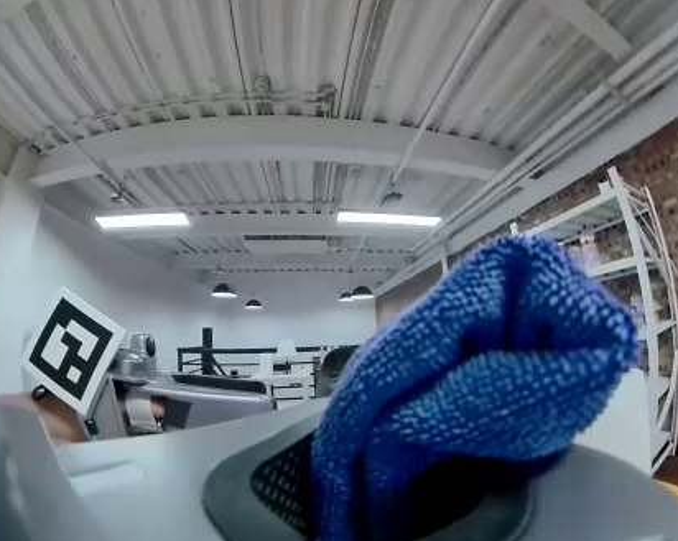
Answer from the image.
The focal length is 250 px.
Identify the one closer to the camera: the spot at pixel 410,262 or the spot at pixel 379,119. -> the spot at pixel 379,119
I want to know how far the spot at pixel 203,170 is from the camera. Measure in meters. -> 2.50 m
Can you tell how far the spot at pixel 435,196 is from the camera, in meters? -> 3.02 m
what depth is the spot at pixel 229,267 at
Measure in meters. -> 4.56 m
